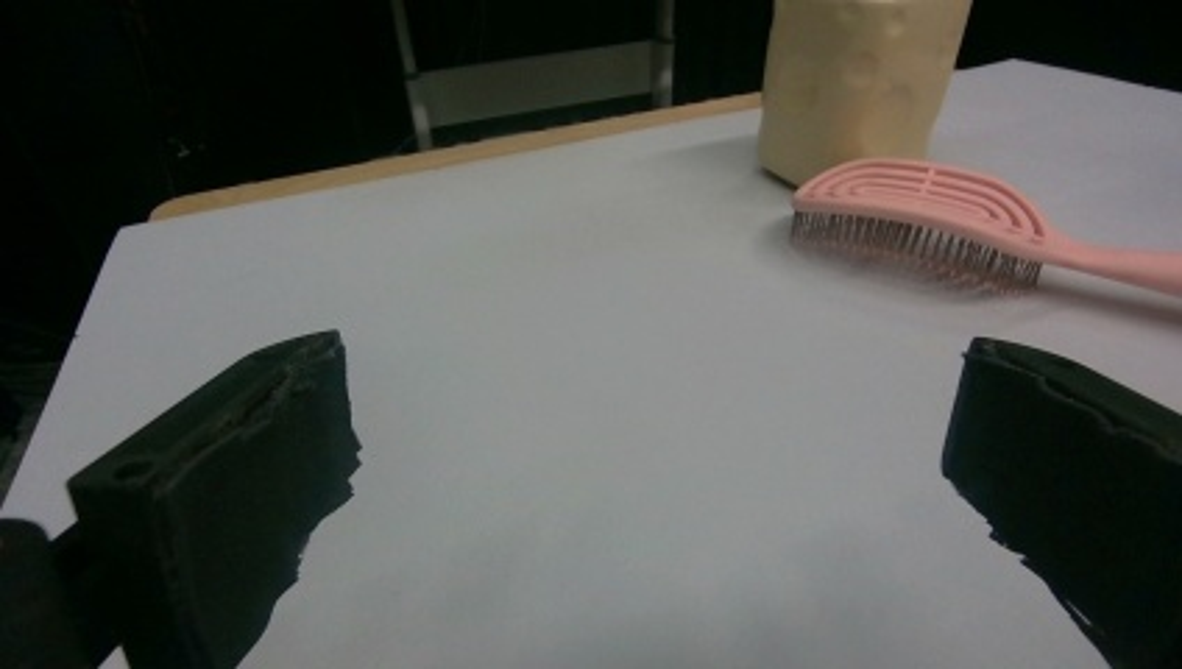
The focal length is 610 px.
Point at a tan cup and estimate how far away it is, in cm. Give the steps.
Pixel: (860, 51)
Endpoints: (765, 91), (943, 91)
Span in pixels = 943 - 765 = 178 px
Physical span ≈ 9.7 cm
Depth = focal length · physical span / span in pixels = 610 · 9.7 / 178 = 33.2 cm
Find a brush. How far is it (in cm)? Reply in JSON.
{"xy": [924, 216], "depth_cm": 28.1}
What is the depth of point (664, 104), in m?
1.862
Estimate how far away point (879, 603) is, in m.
0.165
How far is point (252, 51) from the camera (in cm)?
141.3
